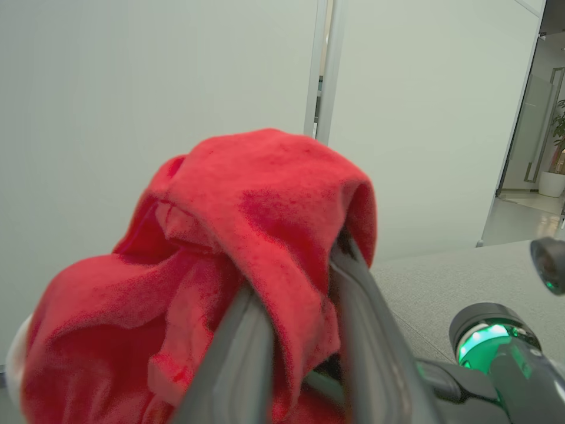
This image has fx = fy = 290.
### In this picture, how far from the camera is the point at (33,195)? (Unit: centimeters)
57.9 cm

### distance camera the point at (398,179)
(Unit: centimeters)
98.7 cm

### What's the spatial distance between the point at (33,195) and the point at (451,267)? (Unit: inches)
35.9 in

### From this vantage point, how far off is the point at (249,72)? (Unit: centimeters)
67.6 cm

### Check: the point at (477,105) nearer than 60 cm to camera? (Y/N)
N

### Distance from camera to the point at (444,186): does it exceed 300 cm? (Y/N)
N

